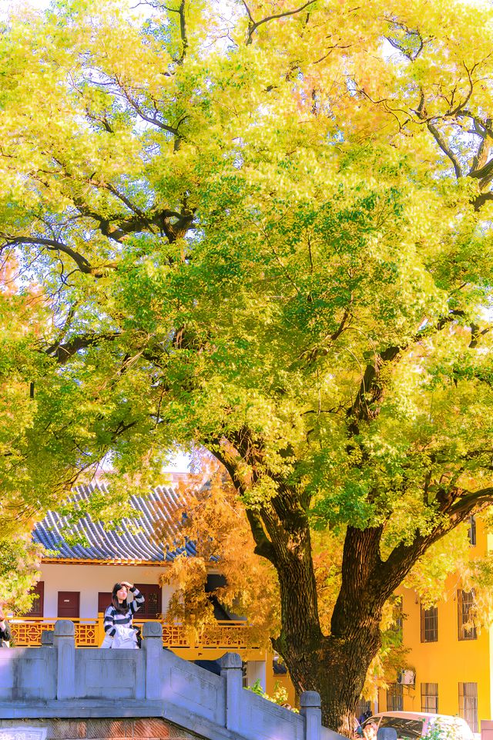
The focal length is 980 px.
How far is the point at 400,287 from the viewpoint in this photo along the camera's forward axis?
541 inches

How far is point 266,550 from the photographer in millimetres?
19156

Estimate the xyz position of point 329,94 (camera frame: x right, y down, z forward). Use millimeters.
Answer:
(1530, -5087, 18094)

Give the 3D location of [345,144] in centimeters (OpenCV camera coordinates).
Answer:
(176, -400, 1739)

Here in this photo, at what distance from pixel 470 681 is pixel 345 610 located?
1576 centimetres

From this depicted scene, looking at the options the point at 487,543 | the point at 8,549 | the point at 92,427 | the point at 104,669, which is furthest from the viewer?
the point at 487,543

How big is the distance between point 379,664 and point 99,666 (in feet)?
54.3

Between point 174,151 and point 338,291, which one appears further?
point 174,151

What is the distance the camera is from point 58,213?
16.6 meters

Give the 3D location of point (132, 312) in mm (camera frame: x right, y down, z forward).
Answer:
(-1722, -864, 14742)

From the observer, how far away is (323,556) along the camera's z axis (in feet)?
90.8

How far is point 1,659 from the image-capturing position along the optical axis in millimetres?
12742

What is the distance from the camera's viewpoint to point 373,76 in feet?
58.1

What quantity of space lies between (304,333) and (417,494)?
401 cm

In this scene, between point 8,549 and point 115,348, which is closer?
point 115,348

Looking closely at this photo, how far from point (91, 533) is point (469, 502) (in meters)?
21.3

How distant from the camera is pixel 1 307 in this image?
16.2 meters

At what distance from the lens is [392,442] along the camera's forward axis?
15.8m

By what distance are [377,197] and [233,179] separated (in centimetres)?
206

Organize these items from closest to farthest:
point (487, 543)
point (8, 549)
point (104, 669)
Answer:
point (104, 669) → point (8, 549) → point (487, 543)

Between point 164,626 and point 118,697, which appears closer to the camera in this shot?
point 118,697

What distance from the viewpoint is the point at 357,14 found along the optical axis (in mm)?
17984

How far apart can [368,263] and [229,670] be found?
6.18m
